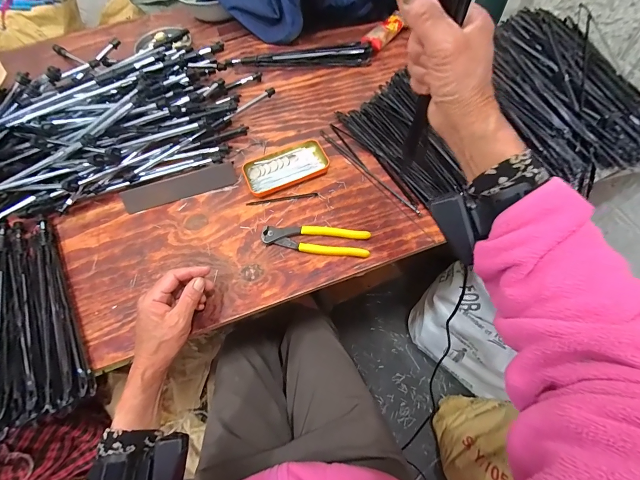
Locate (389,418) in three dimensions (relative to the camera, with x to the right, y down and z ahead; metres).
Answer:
(0.238, 0.609, 1.047)

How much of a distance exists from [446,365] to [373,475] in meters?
0.70

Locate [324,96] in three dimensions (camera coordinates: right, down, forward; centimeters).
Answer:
(0.9, -30.9, 65.8)

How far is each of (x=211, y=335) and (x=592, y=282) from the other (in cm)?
80.9

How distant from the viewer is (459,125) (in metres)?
0.27

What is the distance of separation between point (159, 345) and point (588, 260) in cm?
43.3

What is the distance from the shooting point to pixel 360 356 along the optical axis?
1.12m

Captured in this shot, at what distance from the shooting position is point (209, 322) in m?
0.44

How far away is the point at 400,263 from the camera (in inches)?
48.71

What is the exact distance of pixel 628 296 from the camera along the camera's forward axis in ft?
0.70

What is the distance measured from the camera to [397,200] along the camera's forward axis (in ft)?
1.68

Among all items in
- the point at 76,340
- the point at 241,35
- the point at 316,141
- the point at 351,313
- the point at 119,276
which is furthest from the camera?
the point at 351,313

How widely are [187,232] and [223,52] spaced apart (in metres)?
0.52

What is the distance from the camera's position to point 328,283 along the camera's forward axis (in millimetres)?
458

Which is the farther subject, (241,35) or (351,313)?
(351,313)

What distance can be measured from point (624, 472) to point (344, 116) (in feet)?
1.93

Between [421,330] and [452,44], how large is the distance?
36.61 inches

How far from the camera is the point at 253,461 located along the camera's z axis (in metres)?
0.53

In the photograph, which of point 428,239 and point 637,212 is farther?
point 637,212

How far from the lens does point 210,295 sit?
45.3 cm

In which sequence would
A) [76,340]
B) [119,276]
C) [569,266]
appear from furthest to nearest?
[119,276]
[76,340]
[569,266]

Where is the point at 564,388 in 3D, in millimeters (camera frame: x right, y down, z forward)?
(170, 103, 213)
